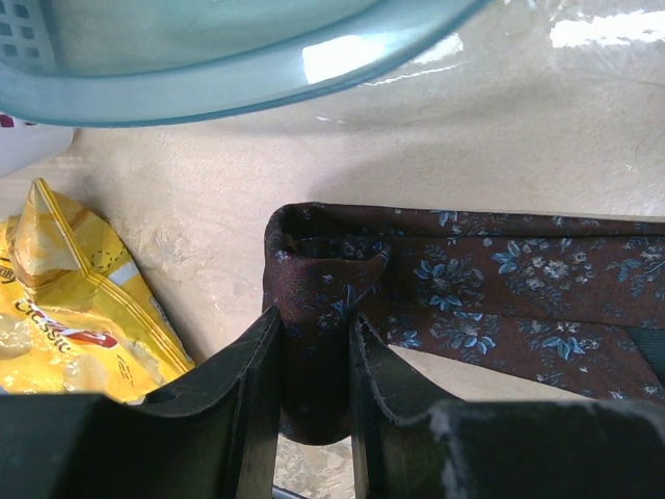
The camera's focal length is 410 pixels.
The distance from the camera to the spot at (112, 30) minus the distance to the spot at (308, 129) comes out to 0.029 meters.
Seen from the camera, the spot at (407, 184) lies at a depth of 0.176 meters.
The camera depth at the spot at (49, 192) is 0.225 meters.
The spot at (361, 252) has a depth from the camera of 0.182 meters.
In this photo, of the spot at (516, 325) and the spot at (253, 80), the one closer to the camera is the spot at (253, 80).
